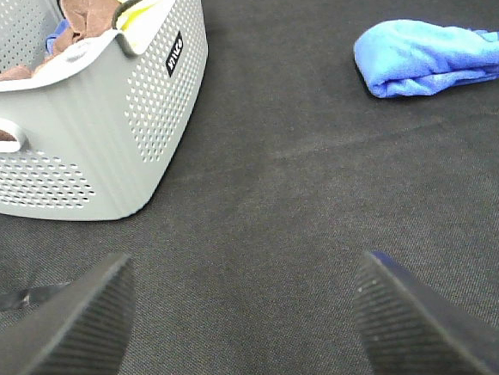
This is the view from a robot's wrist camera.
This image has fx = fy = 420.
The towel at (404, 57): how far in front of the fingers, along the direction the hand points? No need to be exact.
0.40 m
Tell me which way, left or right, the TCP should go for the towel at (404, 57).
right
Up or down, and how much, to bring the fingers in line with the towel at (404, 57) in the wrist camera picture? No need to be exact.
up: 0.02 m
